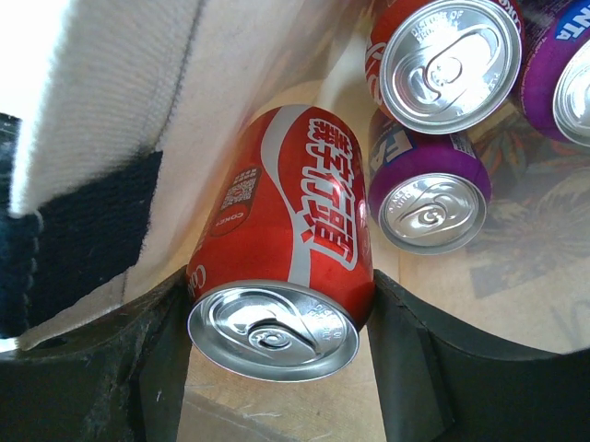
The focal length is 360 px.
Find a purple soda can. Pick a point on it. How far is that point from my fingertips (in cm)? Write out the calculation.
Where the fingertips would meet: pixel (285, 273), depth: about 14.9 cm
Purple soda can: pixel (430, 186), depth: about 17.7 cm
Forward = object depth - fingertip depth = 17.7 - 14.9 = 2.8 cm
Right of the fingertips: about 7.1 cm
Down from the fingertips: about -3.9 cm
Total distance = sqrt(forward^2 + right^2 + down^2) = sqrt(2.8^2 + 7.1^2 + (-3.9)^2) = 8.6 cm
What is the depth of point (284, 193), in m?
0.120
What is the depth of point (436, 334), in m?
0.083
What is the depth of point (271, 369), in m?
0.129
